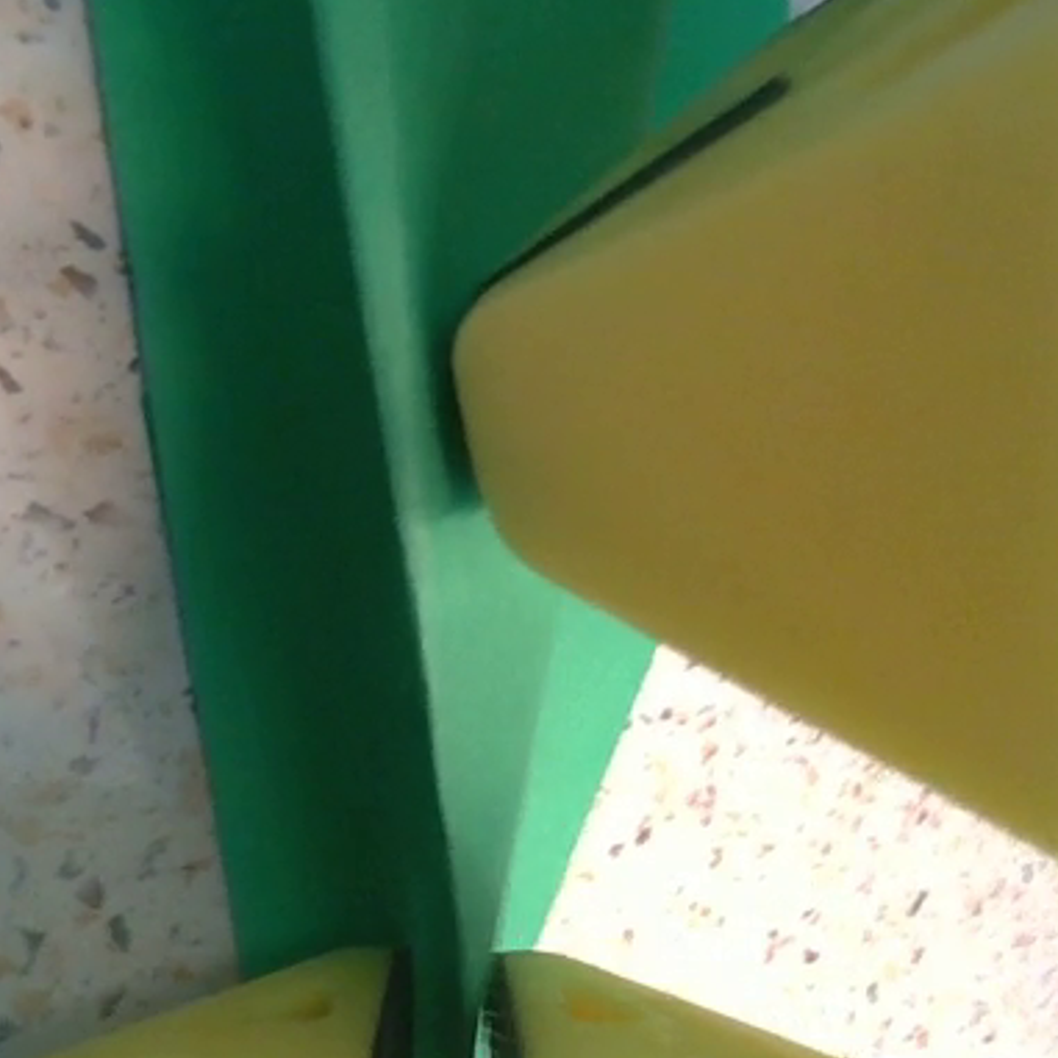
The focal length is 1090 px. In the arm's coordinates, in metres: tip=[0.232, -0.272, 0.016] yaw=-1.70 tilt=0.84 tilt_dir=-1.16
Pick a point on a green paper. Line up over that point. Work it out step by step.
Green paper: pixel (351, 120)
Going straight down, the gripper lands at: (447, 1001)
Offset right in the image ≈ -0.012 m
Offset up in the image ≈ 0.070 m
Image right, in the arm's axes = (cos(yaw), sin(yaw)) = (cos(-1.70), sin(-1.70)) = (-0.129, -0.992)
Image up, in the arm's axes = (-sin(yaw), cos(yaw)) = (0.992, -0.129)
Move = offset right * image right + offset up * image up = -0.012 * (-0.129, -0.992) + 0.070 * (0.992, -0.129) = (0.071, 0.003) m
Target = tip + move = (0.232, -0.272) + (0.071, 0.003) = (0.303, -0.269) m
Length of the move = sqrt(0.071^2 + 0.003^2) = 0.071 m
Lined up before moving (within 0.02 m)? 0.071 >= 0.02, so no
